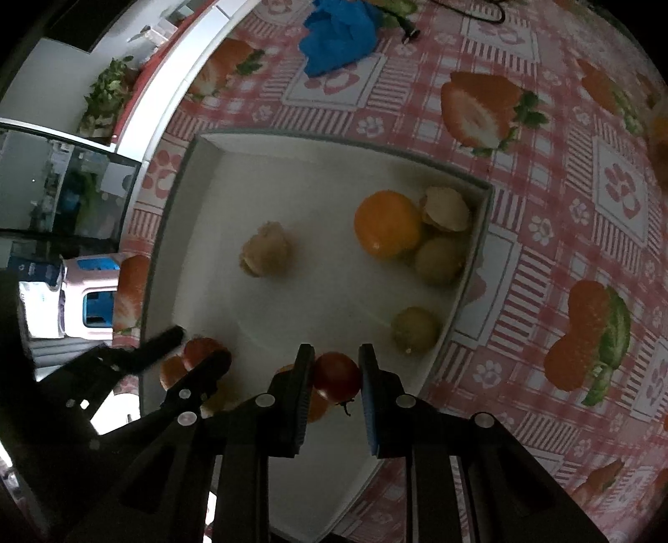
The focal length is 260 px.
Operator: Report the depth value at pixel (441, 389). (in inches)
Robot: Looks like 5.3in.
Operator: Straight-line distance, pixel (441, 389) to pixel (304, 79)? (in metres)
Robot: Roughly 0.251m in a straight line.
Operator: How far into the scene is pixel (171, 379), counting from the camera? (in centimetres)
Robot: 16.0cm.
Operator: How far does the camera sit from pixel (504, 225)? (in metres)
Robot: About 0.125m.
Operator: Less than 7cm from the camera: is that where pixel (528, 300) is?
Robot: No.
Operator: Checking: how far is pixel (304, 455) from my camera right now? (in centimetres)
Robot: I'd say 15.9cm.
